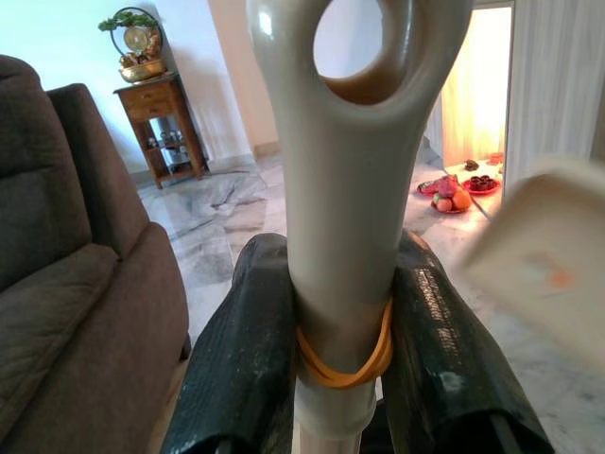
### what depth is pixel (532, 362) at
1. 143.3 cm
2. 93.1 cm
2

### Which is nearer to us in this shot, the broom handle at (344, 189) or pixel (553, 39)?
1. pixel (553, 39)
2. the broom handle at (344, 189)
2

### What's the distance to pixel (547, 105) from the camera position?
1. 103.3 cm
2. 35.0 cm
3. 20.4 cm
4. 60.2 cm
1

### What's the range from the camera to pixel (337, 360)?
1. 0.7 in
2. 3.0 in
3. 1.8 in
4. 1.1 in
2

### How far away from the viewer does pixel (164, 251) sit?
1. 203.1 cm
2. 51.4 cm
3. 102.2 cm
3

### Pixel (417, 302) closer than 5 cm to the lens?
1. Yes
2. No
2

